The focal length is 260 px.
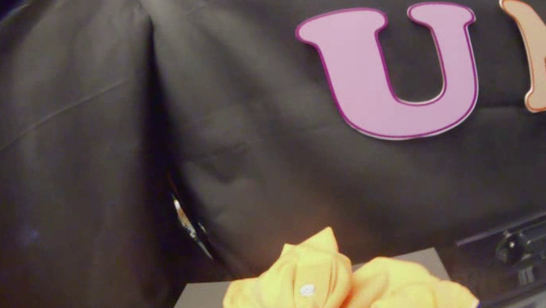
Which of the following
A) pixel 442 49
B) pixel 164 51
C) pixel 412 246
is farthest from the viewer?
pixel 412 246

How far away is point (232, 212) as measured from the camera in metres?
0.55

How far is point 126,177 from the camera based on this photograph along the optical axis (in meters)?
0.38

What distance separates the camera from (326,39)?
0.41 meters

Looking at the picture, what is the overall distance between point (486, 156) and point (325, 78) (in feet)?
1.20

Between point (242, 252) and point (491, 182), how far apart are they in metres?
0.61

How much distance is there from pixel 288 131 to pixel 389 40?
269 millimetres

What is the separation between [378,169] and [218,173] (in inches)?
12.80

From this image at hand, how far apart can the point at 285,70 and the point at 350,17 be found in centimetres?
16.2

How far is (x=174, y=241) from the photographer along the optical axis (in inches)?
17.92

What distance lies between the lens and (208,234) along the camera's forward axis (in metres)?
0.56

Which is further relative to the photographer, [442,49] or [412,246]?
[412,246]

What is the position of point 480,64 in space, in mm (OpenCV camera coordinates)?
(358, -221, 336)

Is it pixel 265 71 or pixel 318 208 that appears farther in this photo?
pixel 318 208

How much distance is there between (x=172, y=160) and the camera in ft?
1.73

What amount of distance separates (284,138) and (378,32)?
0.29 meters

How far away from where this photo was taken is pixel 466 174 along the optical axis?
427 mm

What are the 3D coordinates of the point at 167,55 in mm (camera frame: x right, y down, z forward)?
(-216, -236, 458)

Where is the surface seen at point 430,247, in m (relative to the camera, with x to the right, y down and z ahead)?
(0.383, 0.247, 0.507)

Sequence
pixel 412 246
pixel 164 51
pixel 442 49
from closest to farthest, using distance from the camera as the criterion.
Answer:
pixel 442 49
pixel 164 51
pixel 412 246

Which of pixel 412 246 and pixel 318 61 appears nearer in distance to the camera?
pixel 318 61

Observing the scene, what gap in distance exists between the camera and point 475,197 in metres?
0.44

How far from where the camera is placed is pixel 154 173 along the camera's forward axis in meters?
0.45
